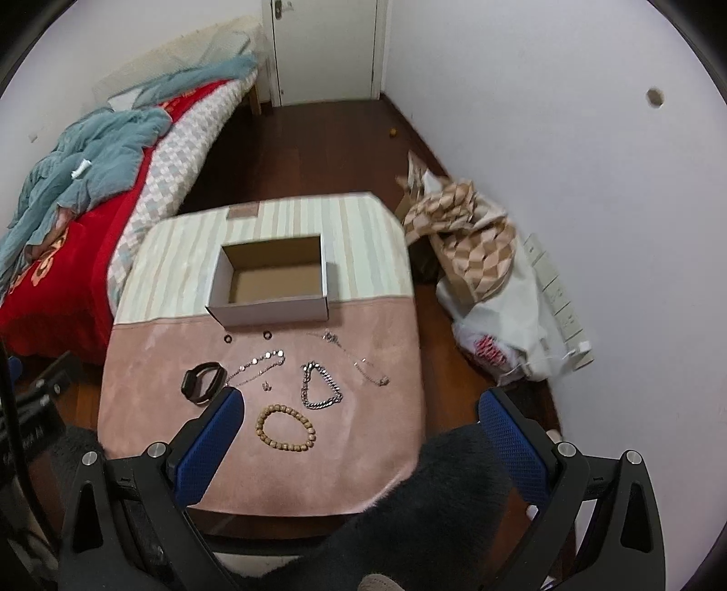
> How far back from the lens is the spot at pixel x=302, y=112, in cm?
177.6
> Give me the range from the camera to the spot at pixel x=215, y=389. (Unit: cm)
36.6
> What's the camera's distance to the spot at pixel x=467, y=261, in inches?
32.0
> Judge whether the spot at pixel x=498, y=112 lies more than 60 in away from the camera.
no
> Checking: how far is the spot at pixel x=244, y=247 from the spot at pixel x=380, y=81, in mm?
2322
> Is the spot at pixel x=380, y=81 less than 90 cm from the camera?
no
